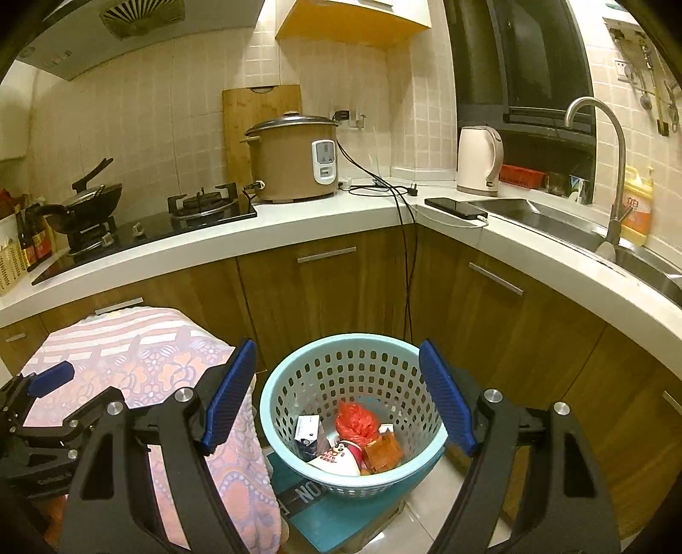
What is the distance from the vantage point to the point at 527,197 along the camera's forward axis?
750 millimetres

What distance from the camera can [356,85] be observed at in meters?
0.95

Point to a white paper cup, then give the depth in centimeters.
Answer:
[339,458], 36.9 centimeters

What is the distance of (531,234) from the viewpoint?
0.41m

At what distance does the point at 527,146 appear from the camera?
76.3 centimetres

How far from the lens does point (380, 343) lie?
438 millimetres

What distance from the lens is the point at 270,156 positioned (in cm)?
62.1

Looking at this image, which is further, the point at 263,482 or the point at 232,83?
the point at 232,83

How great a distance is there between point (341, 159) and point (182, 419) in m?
1.12

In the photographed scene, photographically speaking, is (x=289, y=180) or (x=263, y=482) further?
(x=289, y=180)

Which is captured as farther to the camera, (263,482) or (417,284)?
(417,284)

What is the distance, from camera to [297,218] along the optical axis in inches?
20.71

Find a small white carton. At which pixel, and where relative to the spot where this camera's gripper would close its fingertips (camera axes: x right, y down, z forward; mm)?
(307, 433), offset (-56, 223, 251)

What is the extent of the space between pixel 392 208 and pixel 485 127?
1.600 ft

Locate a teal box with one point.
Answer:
(337, 516)

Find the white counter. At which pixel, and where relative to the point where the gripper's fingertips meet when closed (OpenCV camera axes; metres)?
[299,238], offset (-0.087, -0.117, 0.408)

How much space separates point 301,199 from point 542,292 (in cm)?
63.6

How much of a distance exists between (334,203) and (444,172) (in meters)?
0.74

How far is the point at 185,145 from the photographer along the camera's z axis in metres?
0.79

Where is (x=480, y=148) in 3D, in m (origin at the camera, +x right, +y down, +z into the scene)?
(0.462, -0.423, 0.701)

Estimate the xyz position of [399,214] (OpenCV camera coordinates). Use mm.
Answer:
(141, -150, 607)

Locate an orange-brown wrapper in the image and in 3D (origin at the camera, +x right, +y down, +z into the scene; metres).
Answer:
(384,452), at (0.082, 0.327, 0.407)

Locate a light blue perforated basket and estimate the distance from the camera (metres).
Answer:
(354, 384), 0.481 metres
